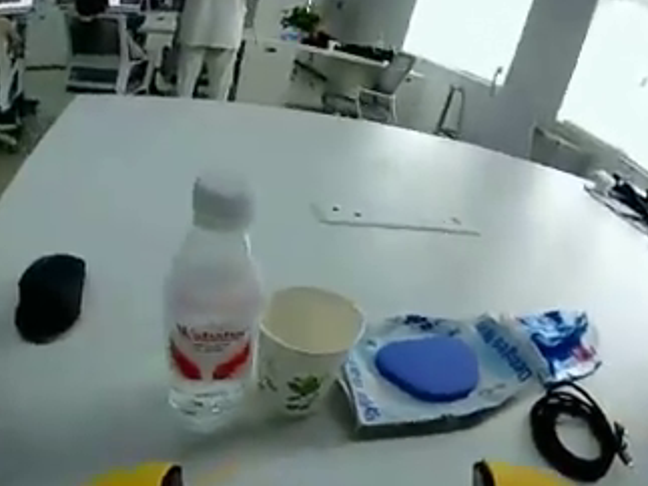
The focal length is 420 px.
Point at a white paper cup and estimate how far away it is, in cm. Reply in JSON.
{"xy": [309, 330], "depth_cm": 30.5}
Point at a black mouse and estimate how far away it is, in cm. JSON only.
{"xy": [51, 286], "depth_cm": 29.5}
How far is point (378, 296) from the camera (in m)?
0.46
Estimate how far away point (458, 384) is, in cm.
36.3
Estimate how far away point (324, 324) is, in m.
0.31
